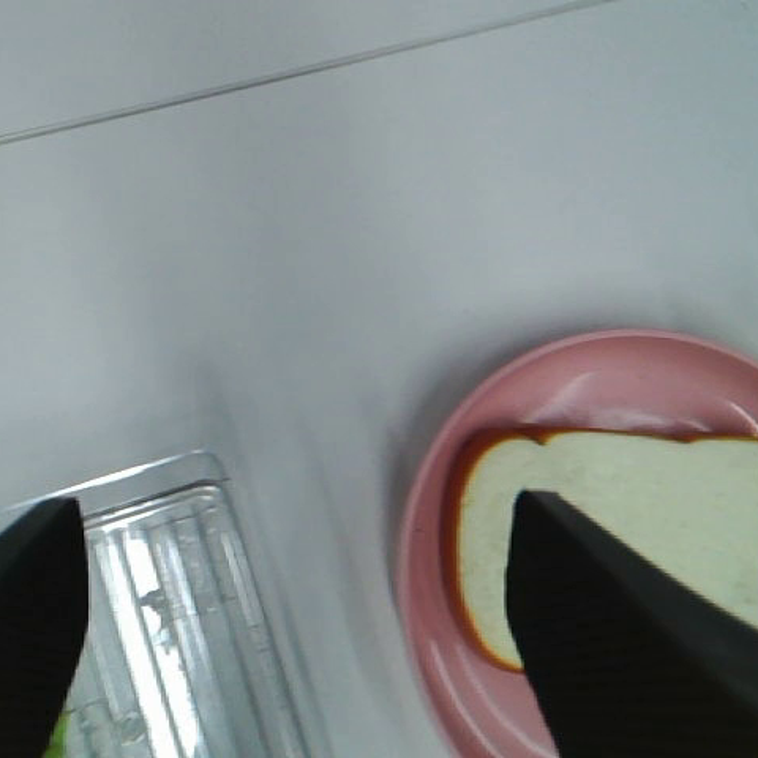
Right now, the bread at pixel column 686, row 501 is 23.7 cm from the gripper tips.
